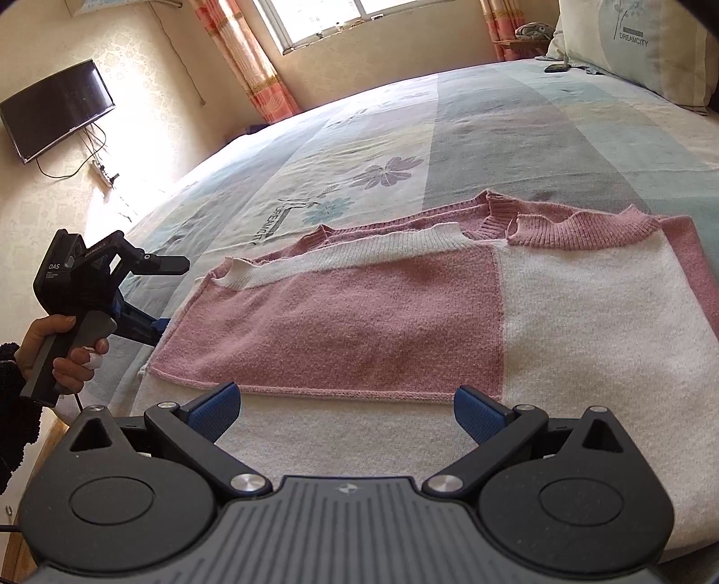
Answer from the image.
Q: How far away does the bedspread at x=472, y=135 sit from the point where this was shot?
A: That's 450 mm.
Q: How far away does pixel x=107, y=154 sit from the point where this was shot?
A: That's 1489 mm.
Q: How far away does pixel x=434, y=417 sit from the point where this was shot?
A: That's 169 mm.
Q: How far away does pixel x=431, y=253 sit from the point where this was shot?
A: That's 242 mm.
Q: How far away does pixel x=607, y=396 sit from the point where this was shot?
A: That's 128 mm.
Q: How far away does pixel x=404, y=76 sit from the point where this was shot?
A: That's 2015 mm.
